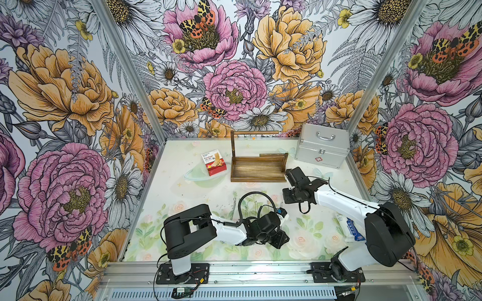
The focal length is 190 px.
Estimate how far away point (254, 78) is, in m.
0.97
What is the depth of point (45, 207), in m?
0.54
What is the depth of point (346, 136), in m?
1.03
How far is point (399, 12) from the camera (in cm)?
76.3
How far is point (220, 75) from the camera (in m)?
0.96
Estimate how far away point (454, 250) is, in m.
0.62
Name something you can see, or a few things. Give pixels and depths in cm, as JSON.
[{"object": "small green circuit board", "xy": [178, 289], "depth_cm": 72.7}, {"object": "red white small box", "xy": [215, 164], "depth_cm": 105.7}]
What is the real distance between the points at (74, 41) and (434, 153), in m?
1.29
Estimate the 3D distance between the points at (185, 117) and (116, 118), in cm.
38.1
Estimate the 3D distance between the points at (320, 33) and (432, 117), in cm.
53.9
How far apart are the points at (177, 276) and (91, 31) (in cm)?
92.1
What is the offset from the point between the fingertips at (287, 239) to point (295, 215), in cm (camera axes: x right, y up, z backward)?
6.0, 7.3, -10.6
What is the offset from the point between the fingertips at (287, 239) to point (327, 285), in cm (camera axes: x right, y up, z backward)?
13.5, -13.8, 8.7
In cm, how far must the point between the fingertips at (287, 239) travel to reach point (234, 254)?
23.4
